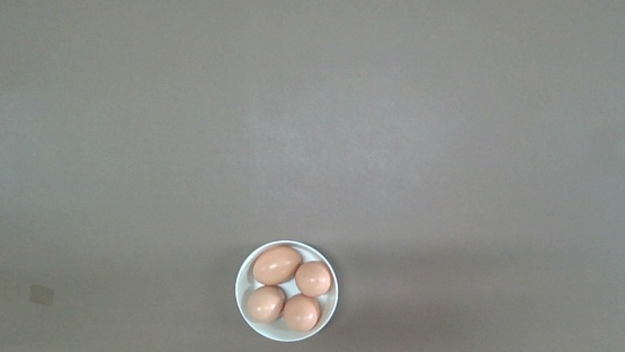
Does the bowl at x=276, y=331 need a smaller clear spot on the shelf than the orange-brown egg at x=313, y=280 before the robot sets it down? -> No
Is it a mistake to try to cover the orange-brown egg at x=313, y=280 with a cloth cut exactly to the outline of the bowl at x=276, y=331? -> No
